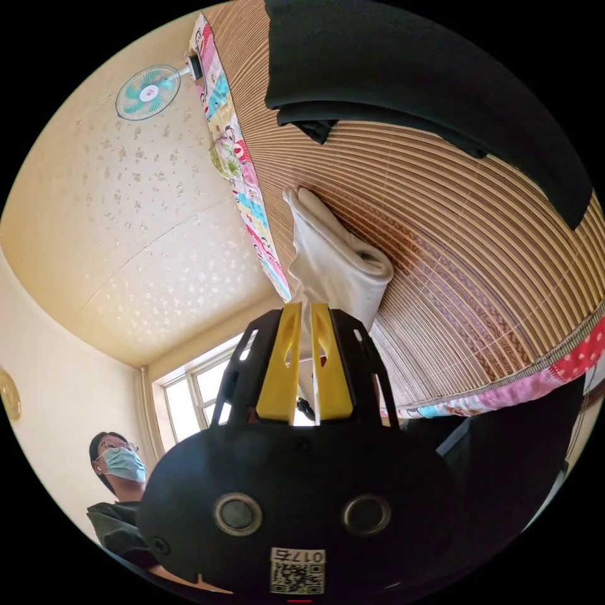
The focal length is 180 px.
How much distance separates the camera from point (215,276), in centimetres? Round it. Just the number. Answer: 190
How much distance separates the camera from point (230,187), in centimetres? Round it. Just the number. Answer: 126
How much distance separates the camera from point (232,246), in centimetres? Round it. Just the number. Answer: 174
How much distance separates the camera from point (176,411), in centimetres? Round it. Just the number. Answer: 216
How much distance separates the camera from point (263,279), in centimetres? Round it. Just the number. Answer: 234
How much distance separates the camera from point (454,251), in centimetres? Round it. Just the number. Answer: 16
